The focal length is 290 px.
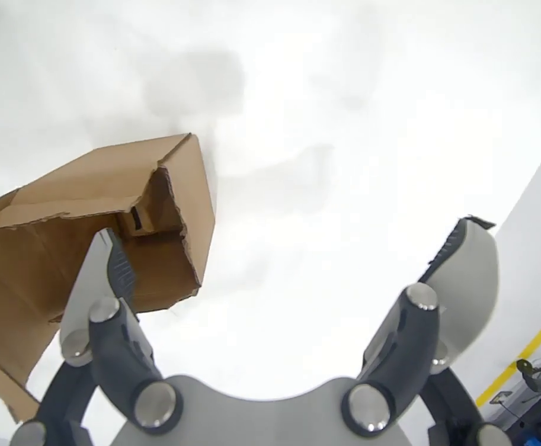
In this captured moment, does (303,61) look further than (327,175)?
No

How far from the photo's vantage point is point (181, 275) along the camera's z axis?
0.614 ft

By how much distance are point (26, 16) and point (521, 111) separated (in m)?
0.366

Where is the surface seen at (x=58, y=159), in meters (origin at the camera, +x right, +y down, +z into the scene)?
(-0.166, -0.049, 0.218)

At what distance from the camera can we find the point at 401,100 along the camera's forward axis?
0.685ft

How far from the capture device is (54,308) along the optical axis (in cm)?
15.9

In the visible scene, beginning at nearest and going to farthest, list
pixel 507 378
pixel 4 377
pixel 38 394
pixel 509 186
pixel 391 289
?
pixel 4 377
pixel 509 186
pixel 391 289
pixel 38 394
pixel 507 378

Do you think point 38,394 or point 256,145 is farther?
point 38,394

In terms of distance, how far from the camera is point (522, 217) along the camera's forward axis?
3.473ft

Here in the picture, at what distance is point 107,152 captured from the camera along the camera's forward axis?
0.195m

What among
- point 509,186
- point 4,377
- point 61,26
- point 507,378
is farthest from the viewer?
point 507,378

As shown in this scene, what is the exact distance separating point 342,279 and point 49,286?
23.4cm

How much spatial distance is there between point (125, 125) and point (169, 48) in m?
0.065

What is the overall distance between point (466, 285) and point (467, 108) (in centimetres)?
20.3

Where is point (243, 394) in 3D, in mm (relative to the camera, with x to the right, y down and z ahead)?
(-38, 221, 371)

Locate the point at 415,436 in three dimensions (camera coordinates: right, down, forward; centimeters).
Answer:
(88.5, 132.4, 173.8)

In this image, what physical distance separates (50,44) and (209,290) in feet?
0.759

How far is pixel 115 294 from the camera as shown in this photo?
0.290 feet

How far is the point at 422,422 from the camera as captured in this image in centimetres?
167.2

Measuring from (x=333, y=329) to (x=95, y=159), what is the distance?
0.279 meters

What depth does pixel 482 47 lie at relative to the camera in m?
0.192

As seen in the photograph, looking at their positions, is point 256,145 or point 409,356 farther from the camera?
point 256,145

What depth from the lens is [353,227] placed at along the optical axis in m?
0.260
